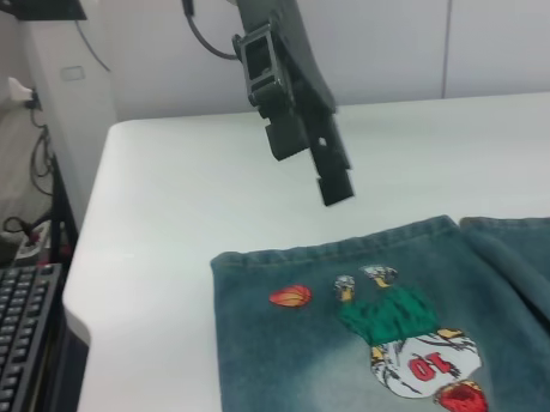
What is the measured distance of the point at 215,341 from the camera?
44.5 centimetres

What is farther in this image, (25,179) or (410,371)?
(25,179)

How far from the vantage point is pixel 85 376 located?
1.387ft

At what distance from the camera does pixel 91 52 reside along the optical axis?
1427 mm

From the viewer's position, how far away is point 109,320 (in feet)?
1.55

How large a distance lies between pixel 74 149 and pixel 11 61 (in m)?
1.70

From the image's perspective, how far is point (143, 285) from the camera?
1.671 ft

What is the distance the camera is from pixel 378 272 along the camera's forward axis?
0.51m

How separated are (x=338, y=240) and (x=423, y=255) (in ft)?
0.22

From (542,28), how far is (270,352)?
599mm

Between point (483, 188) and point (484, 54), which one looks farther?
point (484, 54)

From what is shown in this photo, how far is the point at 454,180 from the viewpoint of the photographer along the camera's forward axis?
2.139 ft

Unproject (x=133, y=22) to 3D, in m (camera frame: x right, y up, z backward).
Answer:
(-0.154, 0.201, -0.809)

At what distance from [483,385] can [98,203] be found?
37.7 cm

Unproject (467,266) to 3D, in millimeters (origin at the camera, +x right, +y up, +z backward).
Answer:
(137, -43, -511)

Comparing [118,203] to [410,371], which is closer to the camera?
[410,371]

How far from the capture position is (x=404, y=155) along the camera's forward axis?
71.4cm
